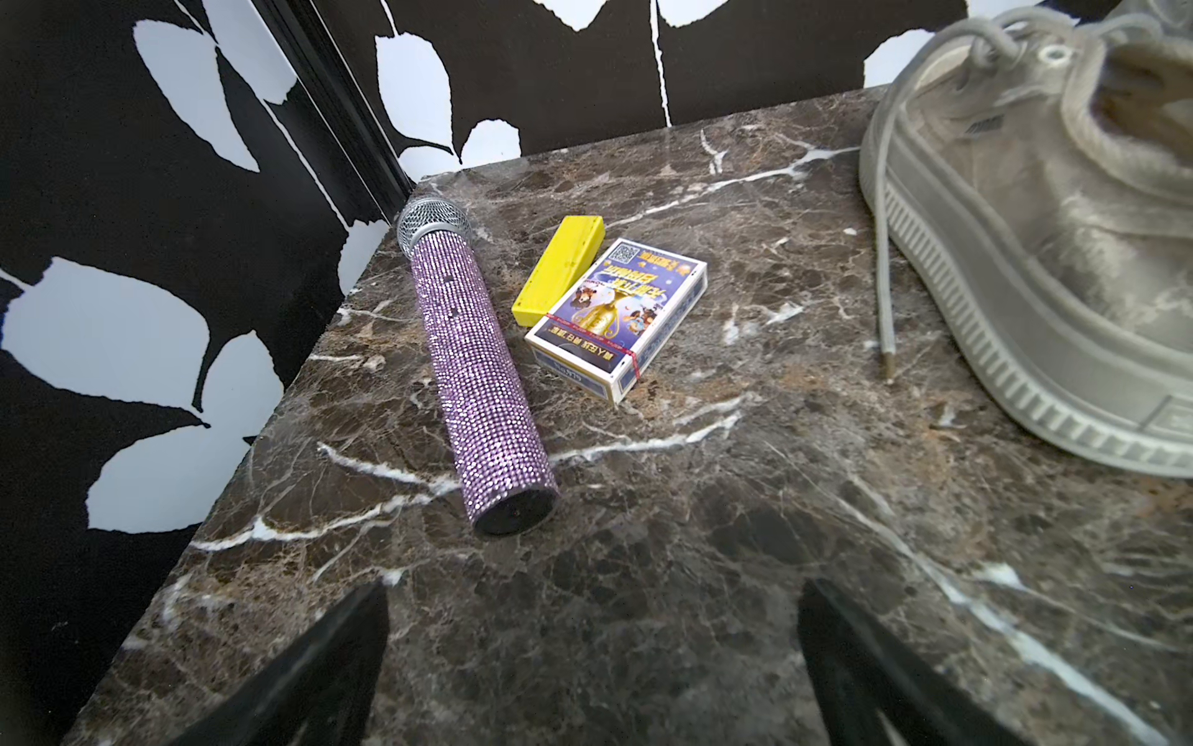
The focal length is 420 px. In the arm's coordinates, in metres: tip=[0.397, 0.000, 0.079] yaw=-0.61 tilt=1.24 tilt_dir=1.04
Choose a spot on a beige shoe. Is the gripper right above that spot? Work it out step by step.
Beige shoe: pixel (1064, 258)
Going straight down, the gripper lands at: (630, 659)
Gap right in the picture ≈ 0.153 m
Gap up in the picture ≈ 0.081 m
Picture right, in the arm's axes = (cos(yaw), sin(yaw)) = (cos(-0.61), sin(-0.61)) = (0.820, -0.573)
Picture up, in the arm's axes = (-sin(yaw), cos(yaw)) = (0.573, 0.820)
Move = gap right * picture right + gap up * picture up = 0.153 * (0.820, -0.573) + 0.081 * (0.573, 0.820) = (0.172, -0.021) m
Goal = tip + move = (0.397, 0.000) + (0.172, -0.021) = (0.569, -0.021) m
Distance to move = sqrt(0.172^2 + (-0.021)^2) = 0.173 m
Lined up (within 0.02 m)? 0.173 >= 0.02, so no
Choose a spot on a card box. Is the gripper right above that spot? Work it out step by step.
Card box: pixel (617, 316)
Going straight down, the gripper lands at: (630, 659)
Gap right in the picture ≈ 0.008 m (measured in the arm's xy plane; from this camera angle, the point appears left of the landing spot)
Gap up in the picture ≈ 0.136 m
Picture right, in the arm's axes = (cos(yaw), sin(yaw)) = (cos(-0.61), sin(-0.61)) = (0.820, -0.573)
Picture up, in the arm's axes = (-sin(yaw), cos(yaw)) = (0.573, 0.820)
Move = gap right * picture right + gap up * picture up = 0.008 * (0.820, -0.573) + 0.136 * (0.573, 0.820) = (0.084, 0.107) m
Goal = tip + move = (0.397, 0.000) + (0.084, 0.107) = (0.481, 0.107) m
Distance to move = sqrt(0.084^2 + 0.107^2) = 0.136 m
Lined up (within 0.02 m)? 0.136 >= 0.02, so no
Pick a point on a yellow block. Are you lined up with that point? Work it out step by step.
Yellow block: pixel (558, 271)
Going straight down, the gripper lands at: (630, 659)
Gap right in the picture ≈ -0.027 m
Gap up in the picture ≈ 0.189 m
Picture right, in the arm's axes = (cos(yaw), sin(yaw)) = (cos(-0.61), sin(-0.61)) = (0.820, -0.573)
Picture up, in the arm's axes = (-sin(yaw), cos(yaw)) = (0.573, 0.820)
Move = gap right * picture right + gap up * picture up = -0.027 * (0.820, -0.573) + 0.189 * (0.573, 0.820) = (0.086, 0.170) m
Goal = tip + move = (0.397, 0.000) + (0.086, 0.170) = (0.483, 0.170) m
Distance to move = sqrt(0.086^2 + 0.170^2) = 0.191 m
Lined up (within 0.02 m)? 0.191 >= 0.02, so no
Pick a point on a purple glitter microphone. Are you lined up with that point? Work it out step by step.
Purple glitter microphone: pixel (477, 361)
Going straight down, the gripper lands at: (630, 659)
Gap right in the picture ≈ -0.058 m
Gap up in the picture ≈ 0.106 m
Picture right, in the arm's axes = (cos(yaw), sin(yaw)) = (cos(-0.61), sin(-0.61)) = (0.820, -0.573)
Picture up, in the arm's axes = (-sin(yaw), cos(yaw)) = (0.573, 0.820)
Move = gap right * picture right + gap up * picture up = -0.058 * (0.820, -0.573) + 0.106 * (0.573, 0.820) = (0.013, 0.120) m
Goal = tip + move = (0.397, 0.000) + (0.013, 0.120) = (0.410, 0.120) m
Distance to move = sqrt(0.013^2 + 0.120^2) = 0.121 m
Lined up (within 0.02 m)? 0.121 >= 0.02, so no
